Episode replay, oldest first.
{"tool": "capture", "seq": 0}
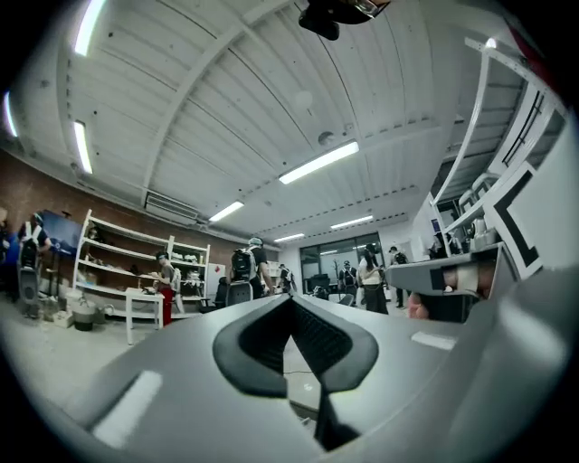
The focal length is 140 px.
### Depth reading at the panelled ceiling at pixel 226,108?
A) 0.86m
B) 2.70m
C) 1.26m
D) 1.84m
C

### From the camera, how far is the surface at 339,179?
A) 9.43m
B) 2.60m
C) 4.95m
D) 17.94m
B

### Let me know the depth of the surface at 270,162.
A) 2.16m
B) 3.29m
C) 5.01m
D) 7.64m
A

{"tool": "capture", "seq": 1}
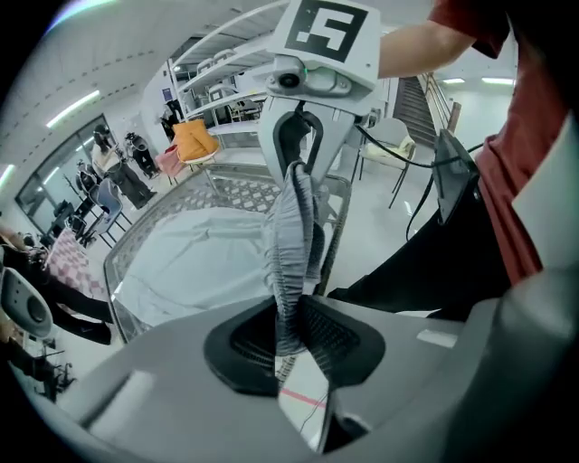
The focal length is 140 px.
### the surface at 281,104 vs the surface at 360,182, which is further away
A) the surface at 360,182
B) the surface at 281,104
A

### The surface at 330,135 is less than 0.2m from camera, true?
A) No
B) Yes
B

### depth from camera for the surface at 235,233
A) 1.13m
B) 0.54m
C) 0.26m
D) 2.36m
C

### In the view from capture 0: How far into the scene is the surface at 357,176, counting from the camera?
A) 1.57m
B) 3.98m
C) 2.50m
C

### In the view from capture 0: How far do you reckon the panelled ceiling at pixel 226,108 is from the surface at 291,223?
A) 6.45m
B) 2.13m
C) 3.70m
C

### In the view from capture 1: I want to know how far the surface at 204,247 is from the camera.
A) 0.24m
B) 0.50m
A

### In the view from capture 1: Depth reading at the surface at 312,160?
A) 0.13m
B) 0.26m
A

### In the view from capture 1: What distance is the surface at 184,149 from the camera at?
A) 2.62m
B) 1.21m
B

